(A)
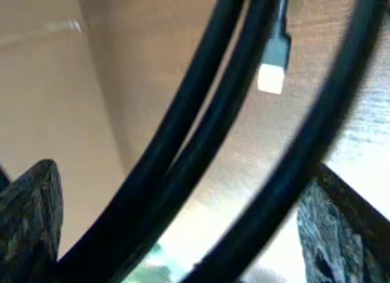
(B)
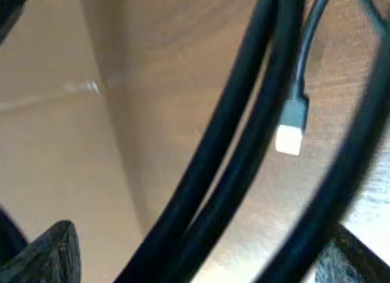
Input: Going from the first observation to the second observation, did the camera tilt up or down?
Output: up
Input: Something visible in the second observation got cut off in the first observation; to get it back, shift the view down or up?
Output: up
